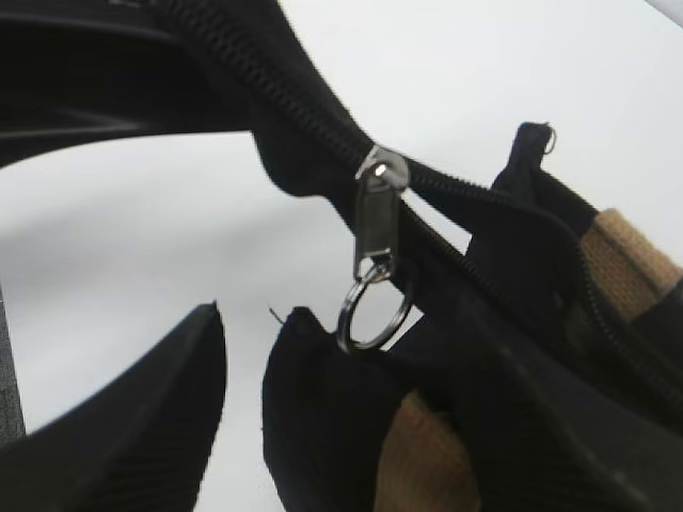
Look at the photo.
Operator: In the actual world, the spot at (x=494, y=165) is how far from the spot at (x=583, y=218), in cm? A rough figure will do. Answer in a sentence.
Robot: A string stretched from the spot at (x=494, y=165) to the spot at (x=583, y=218) would measure 23 centimeters.
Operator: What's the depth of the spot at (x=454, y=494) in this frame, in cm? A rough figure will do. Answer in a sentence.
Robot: The distance between the lens and the spot at (x=454, y=494) is 11 centimeters.
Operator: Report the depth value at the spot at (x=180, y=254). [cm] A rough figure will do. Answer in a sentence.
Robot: The z-distance from the camera to the spot at (x=180, y=254) is 35 centimeters.
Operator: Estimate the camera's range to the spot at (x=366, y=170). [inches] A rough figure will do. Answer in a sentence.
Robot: Looking through the camera, the spot at (x=366, y=170) is about 4 inches away.
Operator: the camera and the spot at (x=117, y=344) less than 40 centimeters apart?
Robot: yes
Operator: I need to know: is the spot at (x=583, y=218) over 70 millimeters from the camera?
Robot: yes
